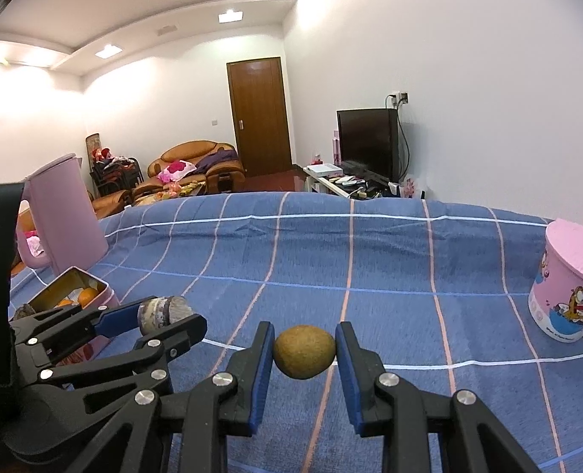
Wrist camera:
1. How far is pixel (373, 422) from where the picture was taken (centimetres)?
5.7 cm
2. Guess how far pixel (512, 150) is from the lens. Report lengths in centimetres.
69.9 cm
3. how far away is pixel (318, 38) from the camera in this shot
Report lengths in centimetres.
223.1 cm
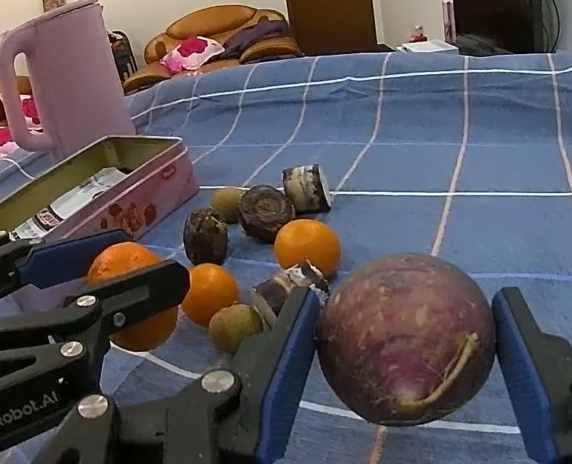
4. How far is pixel (555, 23) from where the picture was taken (centimetres)?
130.7 cm
5. Guess how far pixel (493, 67) is from the lens. Report lengths in centimetres.
37.6 cm
6. how far away is pixel (248, 361) from the camera in this shot
Report lengths in centimetres.
9.1 cm
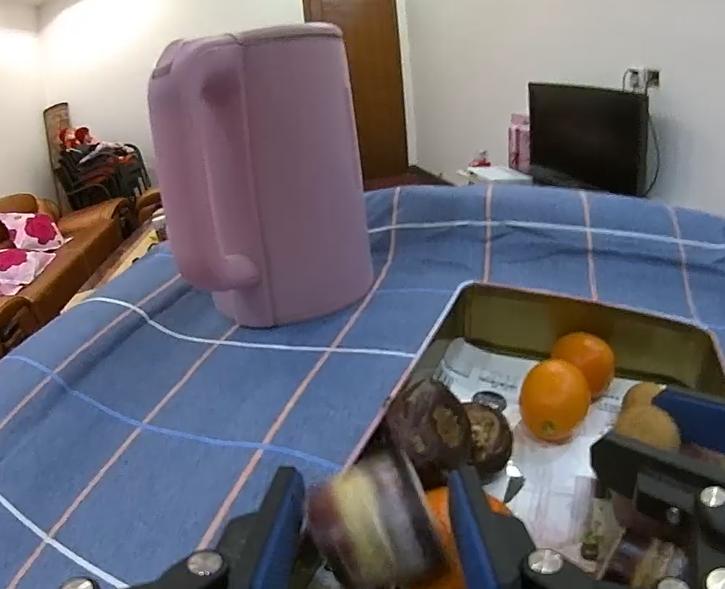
7. How far is pixel (437, 168) from where the picture was taken (centimetres)?
386.9 cm
8. Guess how far pixel (577, 63) is from the lens. Report lengths in centimetres.
170.3 cm
9. how far away is pixel (415, 70) from the camera in this shot
Report lengths in centimetres.
388.6 cm
